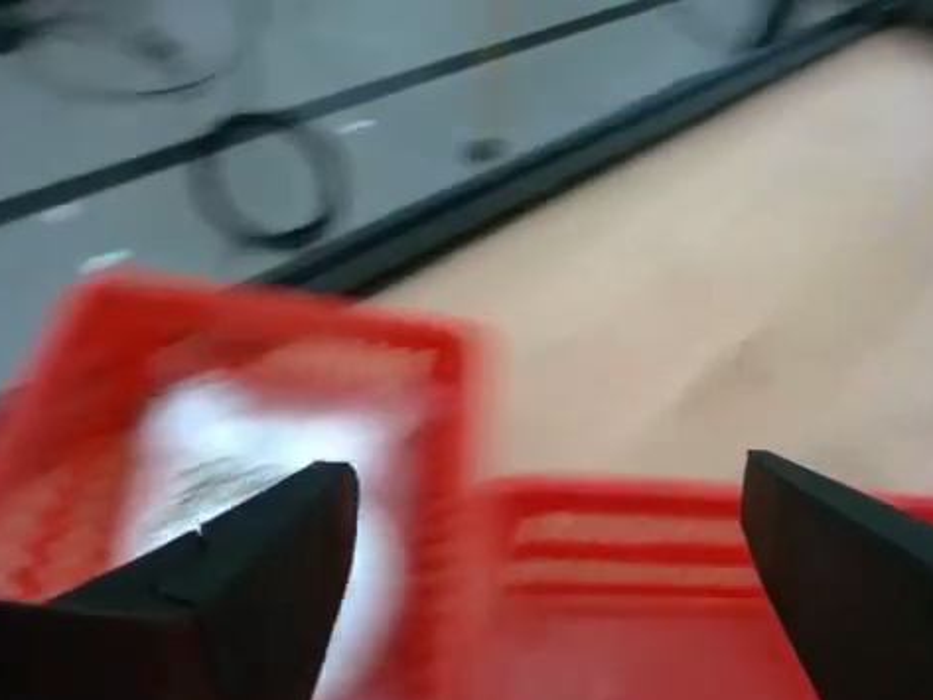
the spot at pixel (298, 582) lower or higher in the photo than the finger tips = lower
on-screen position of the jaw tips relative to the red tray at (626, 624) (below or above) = above
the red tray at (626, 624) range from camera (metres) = 0.200
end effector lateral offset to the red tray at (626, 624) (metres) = right by 0.033
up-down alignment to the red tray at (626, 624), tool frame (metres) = down by 0.091
